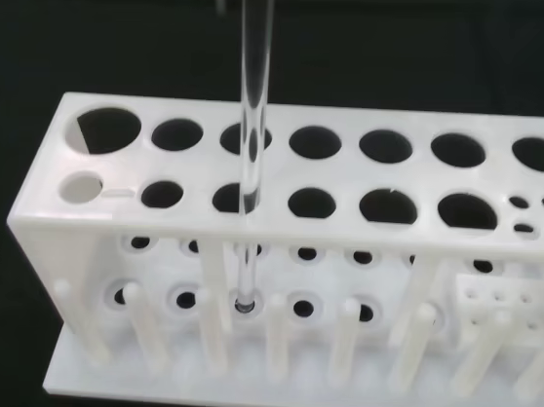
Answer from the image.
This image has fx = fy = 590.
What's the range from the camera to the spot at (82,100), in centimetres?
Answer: Looks like 25.7 cm.
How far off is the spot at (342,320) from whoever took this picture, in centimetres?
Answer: About 21.9 cm.
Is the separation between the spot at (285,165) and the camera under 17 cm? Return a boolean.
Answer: False
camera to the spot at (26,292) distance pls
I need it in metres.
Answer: 0.298 m or so.
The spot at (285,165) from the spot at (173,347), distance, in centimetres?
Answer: Around 10.3 cm, point to point.
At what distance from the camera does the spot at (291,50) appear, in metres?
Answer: About 0.415 m from the camera.
